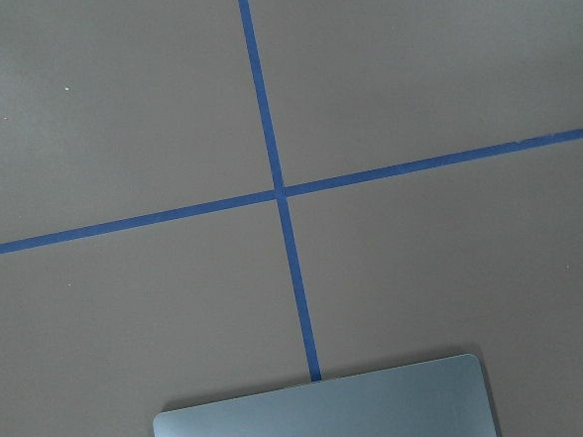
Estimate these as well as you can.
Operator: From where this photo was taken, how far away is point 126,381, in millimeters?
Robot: 439 millimeters.
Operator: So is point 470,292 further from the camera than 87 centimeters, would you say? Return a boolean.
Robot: False
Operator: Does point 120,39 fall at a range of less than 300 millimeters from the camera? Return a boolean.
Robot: False
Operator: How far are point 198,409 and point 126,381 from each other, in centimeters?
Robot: 7.7 centimeters.
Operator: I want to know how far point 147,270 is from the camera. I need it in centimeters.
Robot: 45.1 centimeters.
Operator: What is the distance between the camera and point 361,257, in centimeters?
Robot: 44.3 centimeters.
